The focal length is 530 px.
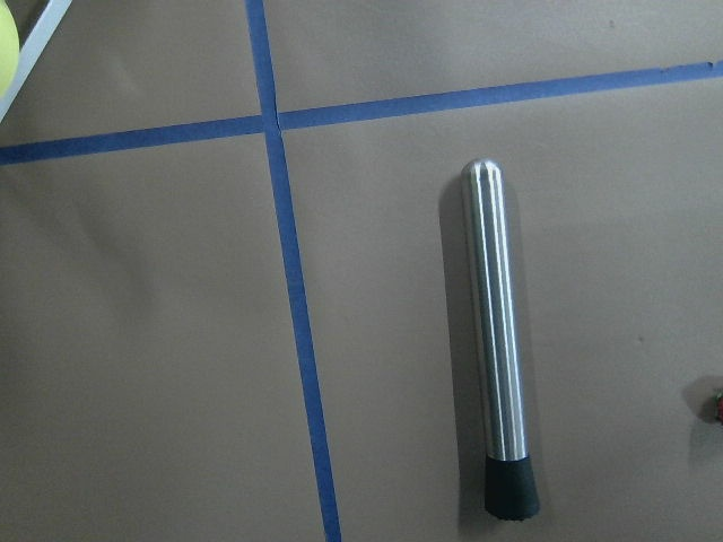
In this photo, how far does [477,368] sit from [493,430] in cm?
3.7

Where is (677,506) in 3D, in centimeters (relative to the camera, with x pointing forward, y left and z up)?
(33.8, -20.4, -15.1)

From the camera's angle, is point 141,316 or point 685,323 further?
point 685,323

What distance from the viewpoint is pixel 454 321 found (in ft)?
1.04

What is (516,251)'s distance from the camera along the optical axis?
0.32 metres

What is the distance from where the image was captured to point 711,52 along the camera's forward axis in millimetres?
313

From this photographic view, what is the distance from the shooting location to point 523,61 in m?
0.31

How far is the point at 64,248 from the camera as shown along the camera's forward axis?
29.6 centimetres

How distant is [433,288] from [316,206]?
0.277 feet

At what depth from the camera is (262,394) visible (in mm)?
312

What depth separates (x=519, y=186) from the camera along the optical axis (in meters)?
0.31

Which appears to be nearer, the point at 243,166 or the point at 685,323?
the point at 243,166

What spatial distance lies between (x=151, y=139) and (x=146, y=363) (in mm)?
128

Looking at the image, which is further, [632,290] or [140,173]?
[632,290]

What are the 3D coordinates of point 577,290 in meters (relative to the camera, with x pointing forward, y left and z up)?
(0.320, -0.131, -0.010)

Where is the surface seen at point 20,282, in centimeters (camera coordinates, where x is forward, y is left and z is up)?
(29.6, 19.3, -0.5)

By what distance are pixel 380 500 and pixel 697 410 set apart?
0.21 m

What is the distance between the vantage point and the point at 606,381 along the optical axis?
0.33m

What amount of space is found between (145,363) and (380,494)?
0.529 feet

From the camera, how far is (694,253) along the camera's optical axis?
0.32m

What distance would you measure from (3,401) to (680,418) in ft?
1.35
